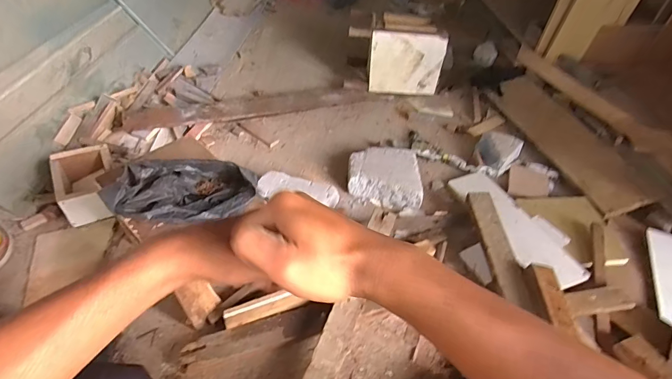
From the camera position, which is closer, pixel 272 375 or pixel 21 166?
pixel 272 375

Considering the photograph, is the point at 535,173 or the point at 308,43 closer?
the point at 535,173

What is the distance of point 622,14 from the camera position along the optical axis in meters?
1.457

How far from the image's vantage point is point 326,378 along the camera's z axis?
680mm

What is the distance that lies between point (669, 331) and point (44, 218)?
146.5 cm

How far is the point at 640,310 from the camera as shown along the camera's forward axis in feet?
2.739

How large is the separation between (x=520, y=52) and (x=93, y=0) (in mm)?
1662

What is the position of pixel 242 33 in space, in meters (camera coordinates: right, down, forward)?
(-0.427, -0.715, 1.723)

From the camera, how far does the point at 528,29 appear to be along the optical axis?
162.9cm

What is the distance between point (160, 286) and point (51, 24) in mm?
1282

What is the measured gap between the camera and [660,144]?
1144 millimetres

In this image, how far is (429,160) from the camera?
1188mm

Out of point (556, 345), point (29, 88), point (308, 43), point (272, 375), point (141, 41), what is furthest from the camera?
point (308, 43)

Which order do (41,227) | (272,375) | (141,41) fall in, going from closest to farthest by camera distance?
(272,375)
(41,227)
(141,41)

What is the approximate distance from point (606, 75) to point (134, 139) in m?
1.726

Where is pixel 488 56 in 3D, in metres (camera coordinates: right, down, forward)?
(0.652, -0.566, 1.605)

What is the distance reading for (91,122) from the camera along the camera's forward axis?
115.1 centimetres

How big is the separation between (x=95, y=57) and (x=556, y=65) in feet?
5.700

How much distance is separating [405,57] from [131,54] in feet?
3.290

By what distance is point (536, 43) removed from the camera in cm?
158.4

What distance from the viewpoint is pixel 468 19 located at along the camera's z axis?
2020 millimetres

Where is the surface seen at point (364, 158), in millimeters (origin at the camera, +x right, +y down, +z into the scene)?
(85, -91, 1100)

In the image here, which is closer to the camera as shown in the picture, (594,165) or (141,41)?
(594,165)
